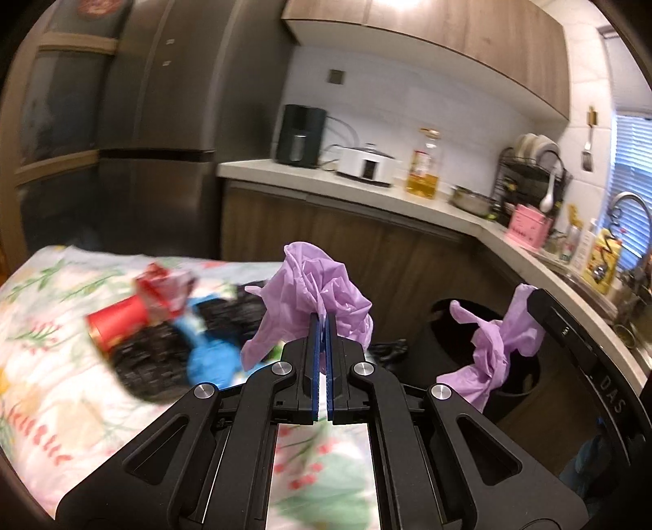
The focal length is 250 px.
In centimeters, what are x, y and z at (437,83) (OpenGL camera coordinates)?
(63.3, 97.9, -101.7)

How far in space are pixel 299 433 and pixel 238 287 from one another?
19.4 centimetres

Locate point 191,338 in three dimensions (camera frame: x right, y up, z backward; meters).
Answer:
(-0.142, -0.085, -0.232)

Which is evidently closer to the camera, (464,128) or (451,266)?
(451,266)

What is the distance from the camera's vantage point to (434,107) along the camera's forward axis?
108.0cm

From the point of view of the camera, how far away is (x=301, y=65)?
107.9 cm

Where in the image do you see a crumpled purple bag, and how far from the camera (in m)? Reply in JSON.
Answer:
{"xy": [316, 285], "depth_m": 0.122}

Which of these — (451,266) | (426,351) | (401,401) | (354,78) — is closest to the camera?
(401,401)

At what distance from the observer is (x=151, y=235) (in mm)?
833

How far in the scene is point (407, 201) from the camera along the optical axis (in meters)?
0.776

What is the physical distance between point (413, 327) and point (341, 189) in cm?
64.8

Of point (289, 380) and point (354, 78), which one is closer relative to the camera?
point (289, 380)

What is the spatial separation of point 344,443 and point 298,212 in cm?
75.3

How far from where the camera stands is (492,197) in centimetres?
120.0

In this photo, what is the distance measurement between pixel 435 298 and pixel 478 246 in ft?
0.892

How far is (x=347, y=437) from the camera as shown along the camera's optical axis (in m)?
0.213

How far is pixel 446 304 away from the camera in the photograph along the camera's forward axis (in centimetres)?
38.7

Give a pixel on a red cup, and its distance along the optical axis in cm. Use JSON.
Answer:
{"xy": [118, 322], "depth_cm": 20.7}

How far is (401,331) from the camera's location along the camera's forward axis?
3.304ft

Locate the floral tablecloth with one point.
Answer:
(53,387)
